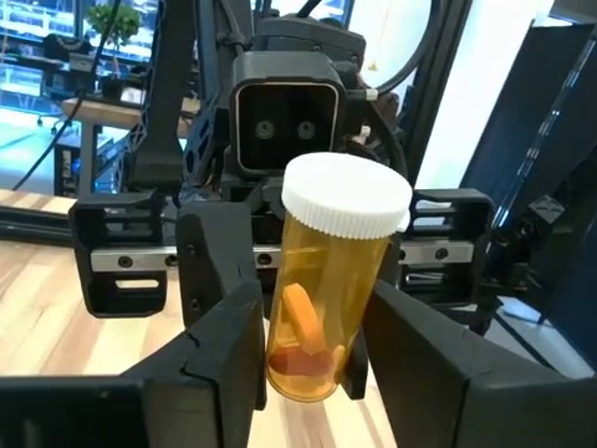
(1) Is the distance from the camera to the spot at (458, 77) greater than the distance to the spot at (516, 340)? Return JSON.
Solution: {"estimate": true}
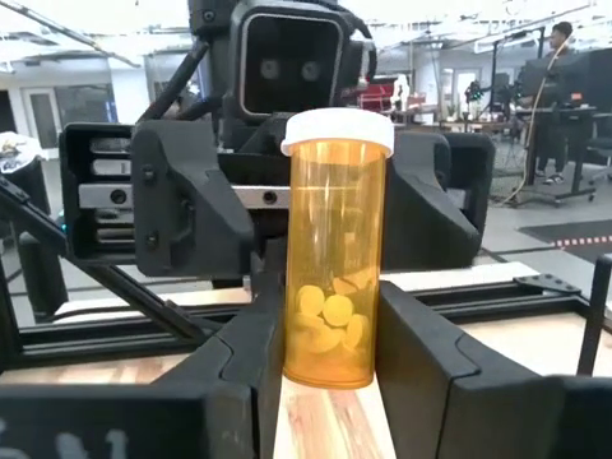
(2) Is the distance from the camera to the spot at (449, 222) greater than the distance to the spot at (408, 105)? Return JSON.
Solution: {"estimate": false}
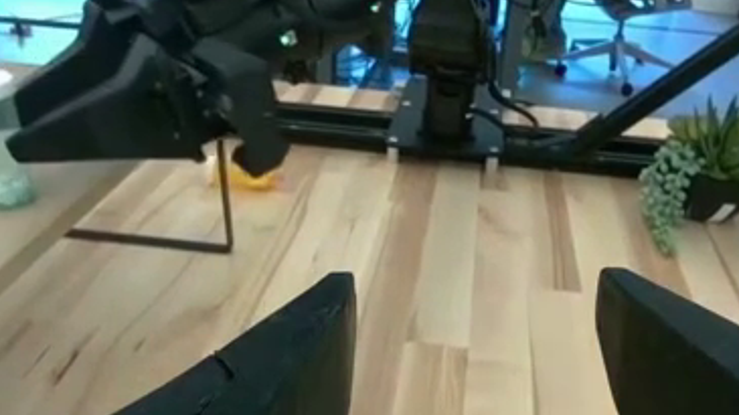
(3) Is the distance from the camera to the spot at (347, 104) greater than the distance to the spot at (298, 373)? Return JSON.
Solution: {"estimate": true}
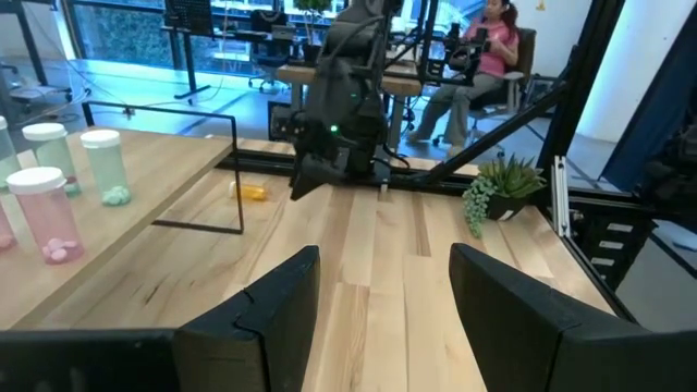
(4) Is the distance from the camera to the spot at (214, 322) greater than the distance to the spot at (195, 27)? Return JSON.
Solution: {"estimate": false}
